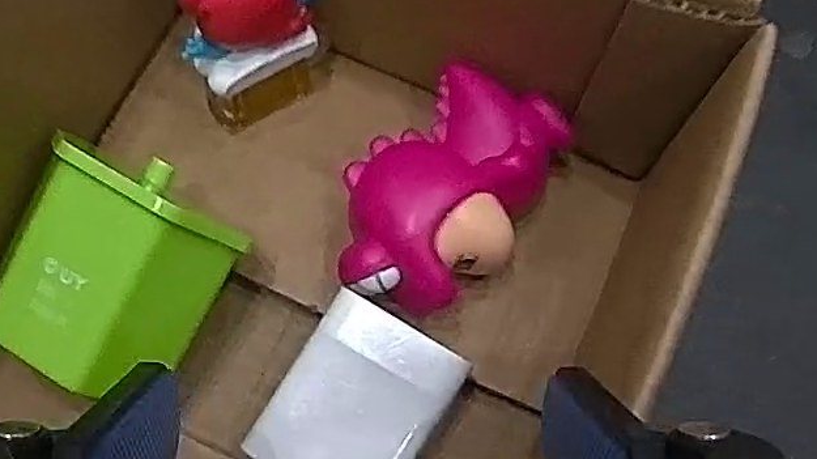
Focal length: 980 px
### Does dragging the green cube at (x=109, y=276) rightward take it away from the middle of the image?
No.

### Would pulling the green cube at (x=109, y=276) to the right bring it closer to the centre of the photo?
Yes.

